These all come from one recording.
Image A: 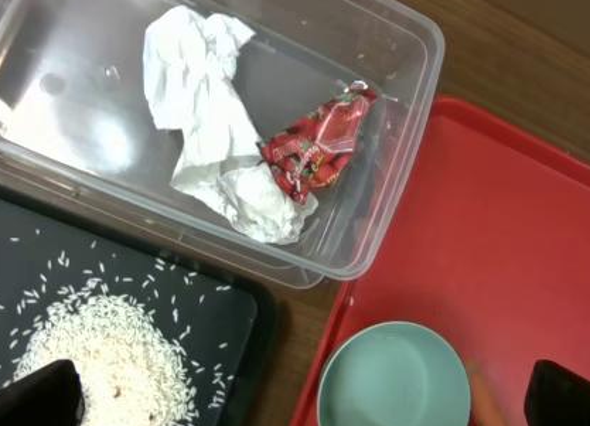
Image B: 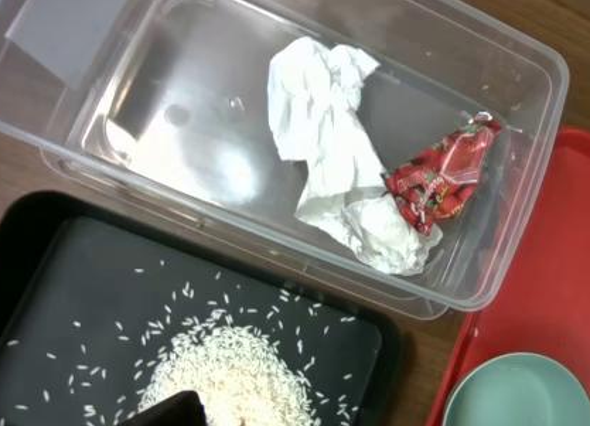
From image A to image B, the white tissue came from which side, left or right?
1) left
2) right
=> 1)
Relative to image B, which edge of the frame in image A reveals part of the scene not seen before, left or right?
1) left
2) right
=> 2)
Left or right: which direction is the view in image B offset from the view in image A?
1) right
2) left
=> 2)
